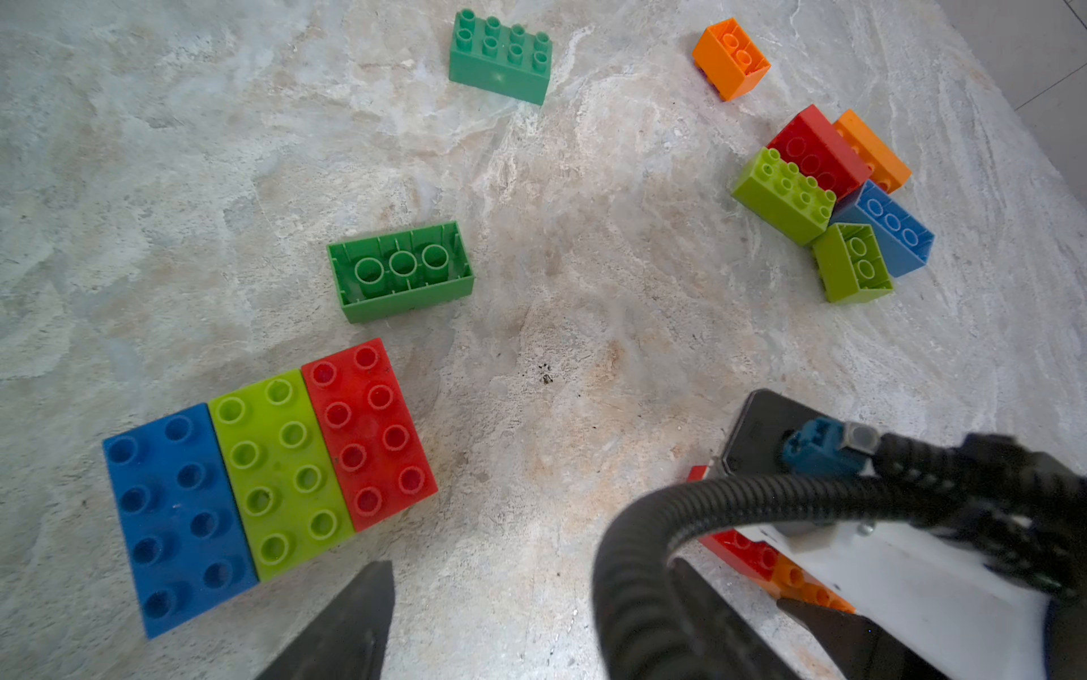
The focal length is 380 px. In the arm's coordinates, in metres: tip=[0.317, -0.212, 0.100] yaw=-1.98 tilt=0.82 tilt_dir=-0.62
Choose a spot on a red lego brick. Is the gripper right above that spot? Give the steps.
Red lego brick: pixel (369, 429)
Going straight down, the gripper lands at: (487, 536)
Offset right in the image ~ -0.050 m
Offset up in the image ~ 0.038 m
Image right, in the arm's axes = (cos(yaw), sin(yaw)) = (cos(-1.98), sin(-1.98)) = (-0.398, -0.917)
Image up, in the arm's axes = (-sin(yaw), cos(yaw)) = (0.917, -0.398)
Move = offset right * image right + offset up * image up = -0.050 * (-0.398, -0.917) + 0.038 * (0.917, -0.398) = (0.055, 0.031) m
Goal = tip + move = (0.317, -0.212) + (0.055, 0.031) = (0.372, -0.181) m
Length of the move = sqrt(0.055**2 + 0.031**2) = 0.063 m
Lined up (within 0.02 m)? 0.063 >= 0.02, so no
